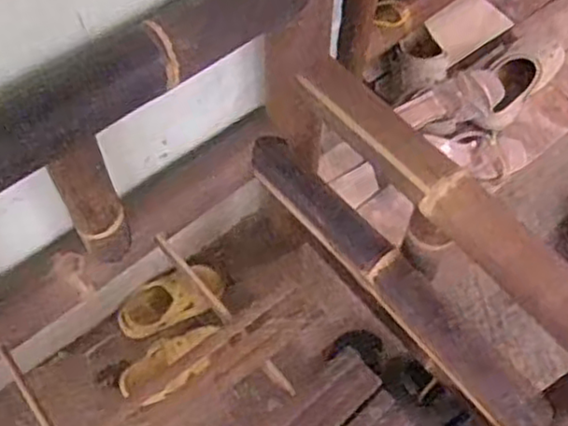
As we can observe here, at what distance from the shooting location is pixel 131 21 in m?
0.638

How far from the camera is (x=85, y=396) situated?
3.469 ft

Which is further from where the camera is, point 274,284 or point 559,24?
point 559,24

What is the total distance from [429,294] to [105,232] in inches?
15.25

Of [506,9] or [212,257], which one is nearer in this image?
[212,257]

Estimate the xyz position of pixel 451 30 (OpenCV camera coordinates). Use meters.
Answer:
(0.328, -0.358, 1.368)

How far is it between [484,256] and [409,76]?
1.978 feet

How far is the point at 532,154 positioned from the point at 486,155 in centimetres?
9.1

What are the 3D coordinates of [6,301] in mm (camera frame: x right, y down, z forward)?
(-321, 102, 796)

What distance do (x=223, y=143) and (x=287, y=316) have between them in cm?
26.5

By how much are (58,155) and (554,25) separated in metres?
1.099

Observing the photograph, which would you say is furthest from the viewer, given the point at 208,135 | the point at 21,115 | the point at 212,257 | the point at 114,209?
the point at 212,257

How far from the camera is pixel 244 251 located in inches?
47.42

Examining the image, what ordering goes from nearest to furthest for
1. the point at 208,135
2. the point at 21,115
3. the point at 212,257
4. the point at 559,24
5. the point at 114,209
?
the point at 21,115, the point at 114,209, the point at 208,135, the point at 212,257, the point at 559,24

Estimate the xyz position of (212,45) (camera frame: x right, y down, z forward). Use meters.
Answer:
(-0.071, -0.167, 0.690)

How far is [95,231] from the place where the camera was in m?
0.785

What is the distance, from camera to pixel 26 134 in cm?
66.3

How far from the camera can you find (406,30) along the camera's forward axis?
4.226 feet

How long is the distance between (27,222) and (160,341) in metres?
0.409

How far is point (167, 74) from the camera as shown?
665 millimetres

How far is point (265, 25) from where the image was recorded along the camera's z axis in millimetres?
736

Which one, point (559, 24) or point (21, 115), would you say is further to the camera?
point (559, 24)

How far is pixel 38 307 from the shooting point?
82.9cm
